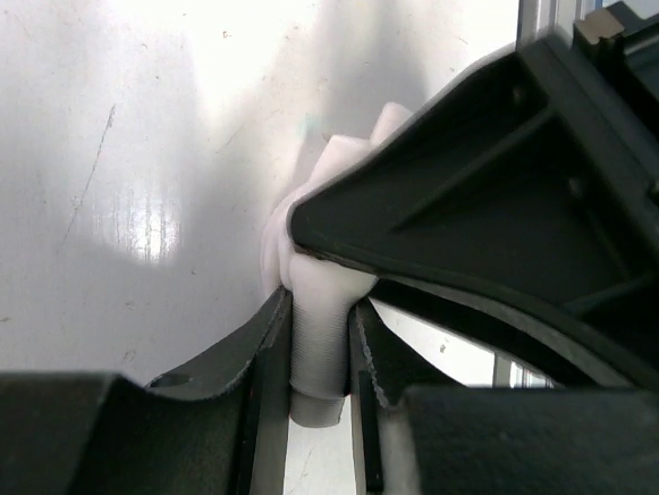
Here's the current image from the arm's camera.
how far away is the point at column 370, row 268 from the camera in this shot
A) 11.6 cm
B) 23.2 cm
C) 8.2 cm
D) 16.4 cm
A) 11.6 cm
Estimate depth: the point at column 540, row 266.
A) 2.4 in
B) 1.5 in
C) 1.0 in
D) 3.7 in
D) 3.7 in
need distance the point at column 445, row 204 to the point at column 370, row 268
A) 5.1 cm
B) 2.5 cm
B) 2.5 cm
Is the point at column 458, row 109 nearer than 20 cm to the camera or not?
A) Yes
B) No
A) Yes
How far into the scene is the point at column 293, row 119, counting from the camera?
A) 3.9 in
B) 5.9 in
B) 5.9 in
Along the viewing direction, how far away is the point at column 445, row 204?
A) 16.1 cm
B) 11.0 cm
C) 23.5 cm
B) 11.0 cm
